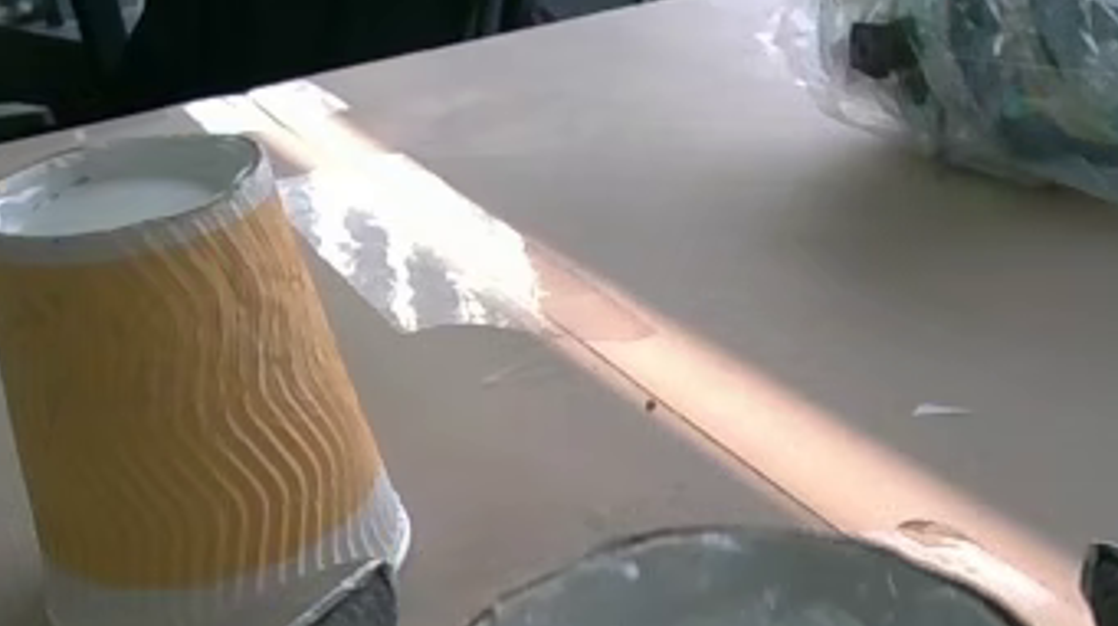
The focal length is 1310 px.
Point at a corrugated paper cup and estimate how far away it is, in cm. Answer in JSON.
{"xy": [195, 444], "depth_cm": 22.5}
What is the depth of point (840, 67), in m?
0.44
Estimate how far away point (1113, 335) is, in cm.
32.6
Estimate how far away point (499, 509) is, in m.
0.28
